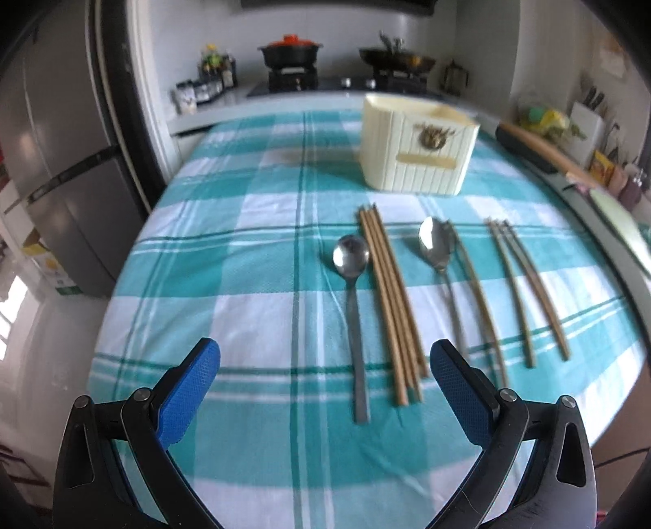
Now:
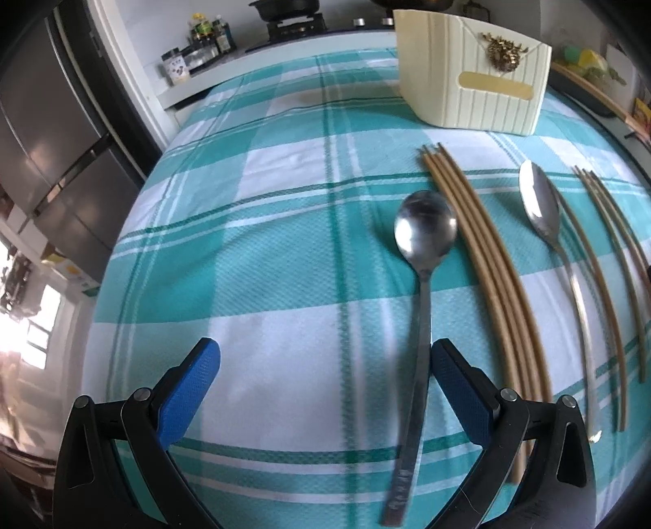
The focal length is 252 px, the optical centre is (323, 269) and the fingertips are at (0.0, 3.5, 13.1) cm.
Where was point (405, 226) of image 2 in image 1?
[335, 253]
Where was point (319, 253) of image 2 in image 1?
[285, 265]
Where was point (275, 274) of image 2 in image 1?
[259, 274]
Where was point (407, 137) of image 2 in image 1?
[354, 197]
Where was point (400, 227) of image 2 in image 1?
[332, 254]
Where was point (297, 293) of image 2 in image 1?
[271, 285]
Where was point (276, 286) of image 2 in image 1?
[259, 280]
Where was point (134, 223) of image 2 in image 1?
[154, 231]
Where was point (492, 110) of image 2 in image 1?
[420, 178]
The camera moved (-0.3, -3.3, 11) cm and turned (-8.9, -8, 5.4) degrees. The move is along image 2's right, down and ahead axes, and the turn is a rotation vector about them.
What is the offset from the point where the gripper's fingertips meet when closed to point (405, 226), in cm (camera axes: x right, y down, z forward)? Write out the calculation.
Same point in image 1: (335, 253)
Lens distortion: too large to triangulate
Depth ≈ 13.4 cm
Right of the camera ≈ 4.6 cm
Down from the camera ≈ -2.4 cm
Offset = (right, down, depth) − fingertips = (4.6, -2.4, 13.4) − (0.0, 3.5, 13.1) = (4.6, -5.9, 0.3) cm
Would the fingertips close on that exact spot? no
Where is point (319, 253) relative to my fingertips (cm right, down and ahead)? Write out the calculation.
Same point in image 1: (285, 265)
Lens distortion: small
Without the rotation = (285, 265) rotated by (8.9, 8, -5.4) degrees = (318, 228)
Disparity in y = 228 − 253 = -25 px
Pixels from centre = 228 − 269 = -41 px
Depth = (focal length × move down − pixels from centre × move ahead) ÷ disparity = (252 × (-3.3) − (-41) × 11) ÷ (-25) = (-831.6 − (-451)) ÷ (-25) = -380.6 ÷ (-25) = 15.2 cm
Right of the camera = (x − centre x) × depth ÷ focal length = (319 − 323) × 15.2 ÷ 252 = -0.2 cm
Down from the camera = (y − centre y) × depth ÷ focal length = (253 − 269) × 15.2 ÷ 252 = -1.0 cm
Offset = (right, down, depth) − fingertips = (-0.2, -1.0, 15.2) − (0.0, 3.5, 13.1) = (-0.2, -4.5, 2.1) cm
Would the fingertips close on that exact spot? no
